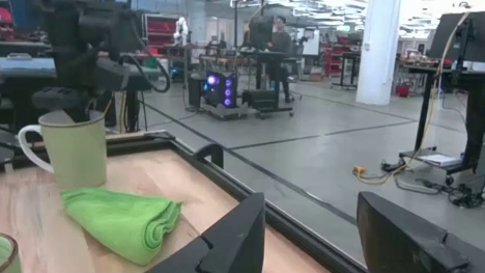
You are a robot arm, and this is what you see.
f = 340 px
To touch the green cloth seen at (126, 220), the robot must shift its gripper 20 cm left, 18 cm down and 27 cm forward.
